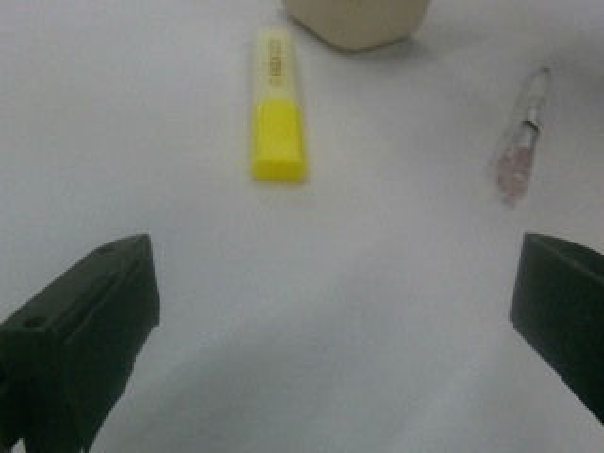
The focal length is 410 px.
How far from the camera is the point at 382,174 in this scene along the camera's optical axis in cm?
19.6

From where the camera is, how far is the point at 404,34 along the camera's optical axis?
10.86 inches

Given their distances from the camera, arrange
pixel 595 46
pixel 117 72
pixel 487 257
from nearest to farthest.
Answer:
1. pixel 487 257
2. pixel 117 72
3. pixel 595 46

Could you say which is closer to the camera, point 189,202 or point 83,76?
point 189,202

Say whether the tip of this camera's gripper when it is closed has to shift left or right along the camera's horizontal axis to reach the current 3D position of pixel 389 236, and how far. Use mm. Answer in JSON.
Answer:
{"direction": "right", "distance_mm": 29}

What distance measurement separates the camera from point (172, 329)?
0.133m

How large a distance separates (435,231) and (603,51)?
0.275 meters

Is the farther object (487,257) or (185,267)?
(487,257)

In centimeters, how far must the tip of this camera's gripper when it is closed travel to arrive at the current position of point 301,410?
5.0

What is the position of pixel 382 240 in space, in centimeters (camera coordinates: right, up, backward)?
(3.3, -0.6, -17.1)

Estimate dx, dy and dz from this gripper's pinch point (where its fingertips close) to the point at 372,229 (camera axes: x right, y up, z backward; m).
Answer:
(0.022, 0.006, -0.060)

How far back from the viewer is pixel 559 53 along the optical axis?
1.030ft

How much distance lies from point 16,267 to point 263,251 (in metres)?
0.086

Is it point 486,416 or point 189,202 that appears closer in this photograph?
point 486,416

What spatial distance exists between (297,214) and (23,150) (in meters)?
0.120

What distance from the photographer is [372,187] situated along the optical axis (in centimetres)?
19.0

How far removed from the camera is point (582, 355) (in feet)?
0.247

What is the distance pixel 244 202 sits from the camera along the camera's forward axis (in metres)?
0.172

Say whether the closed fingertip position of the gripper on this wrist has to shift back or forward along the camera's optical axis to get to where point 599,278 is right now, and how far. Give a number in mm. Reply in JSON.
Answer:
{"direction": "back", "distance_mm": 41}

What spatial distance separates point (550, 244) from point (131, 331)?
8.7 cm

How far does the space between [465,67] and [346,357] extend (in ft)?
0.747

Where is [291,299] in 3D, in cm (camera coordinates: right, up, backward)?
(-0.4, -2.6, -14.7)

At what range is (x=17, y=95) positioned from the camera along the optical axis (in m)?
0.192

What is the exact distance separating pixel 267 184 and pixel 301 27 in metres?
0.151

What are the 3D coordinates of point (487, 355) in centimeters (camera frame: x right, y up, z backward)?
(6.6, -4.6, -14.5)

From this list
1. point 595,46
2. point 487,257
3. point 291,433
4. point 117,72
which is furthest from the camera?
point 595,46

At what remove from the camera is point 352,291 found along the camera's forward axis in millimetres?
153
